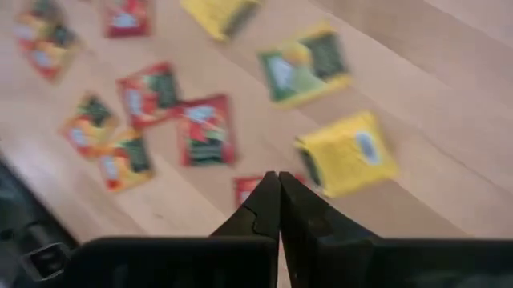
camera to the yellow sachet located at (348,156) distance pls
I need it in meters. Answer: 0.247 m
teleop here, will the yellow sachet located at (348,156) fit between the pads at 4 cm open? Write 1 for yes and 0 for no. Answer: 0
